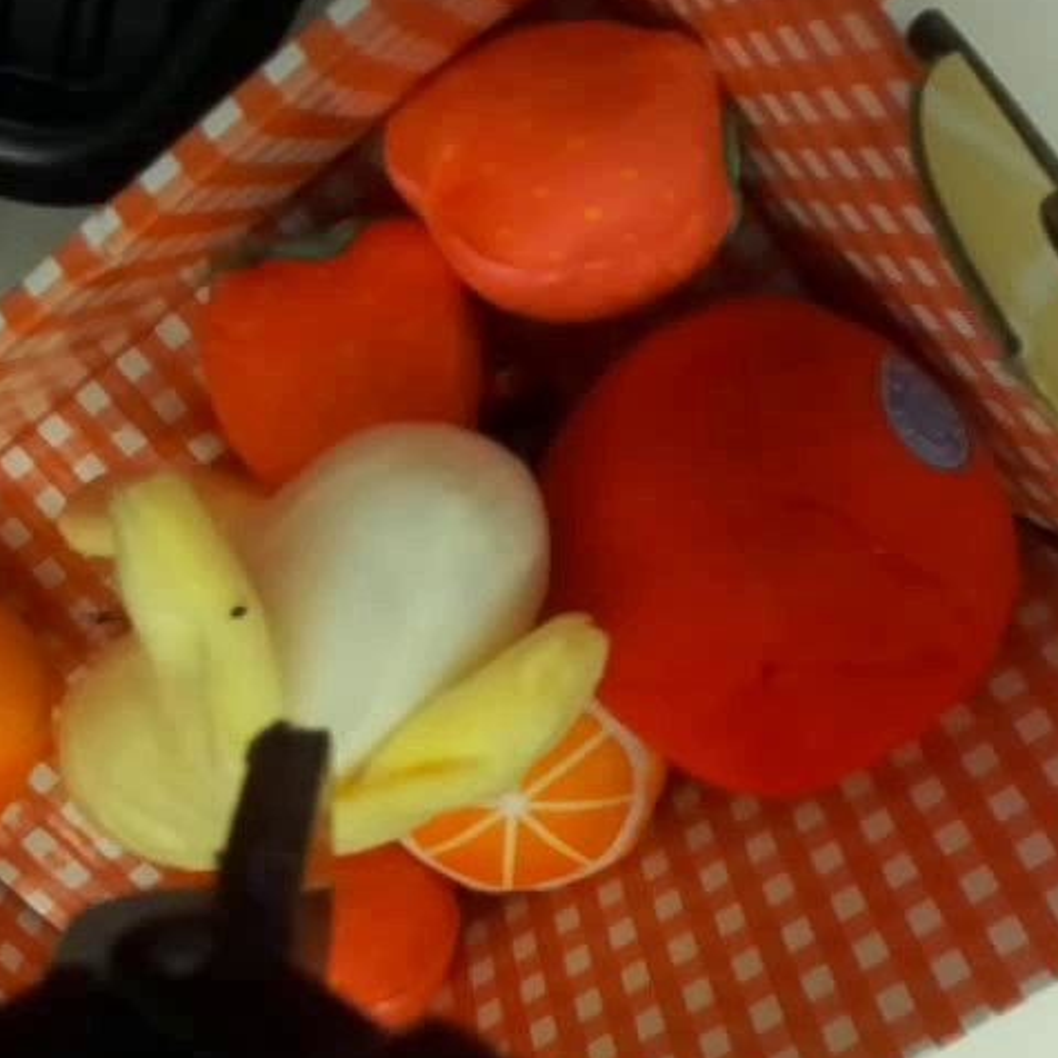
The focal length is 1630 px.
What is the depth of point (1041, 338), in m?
0.183
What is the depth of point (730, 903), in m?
0.298
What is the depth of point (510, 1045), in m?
0.310
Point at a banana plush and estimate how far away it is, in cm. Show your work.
Position in the image: (327, 607)
Edges: (287, 490), (363, 847)
Apparent size = √((363 - 287)² + (847 - 490)²) = 365 px
Actual size ≈ 5.7 cm
Depth = focal length × actual size / apparent size = 1630 × 5.7 / 365 = 25.5 cm
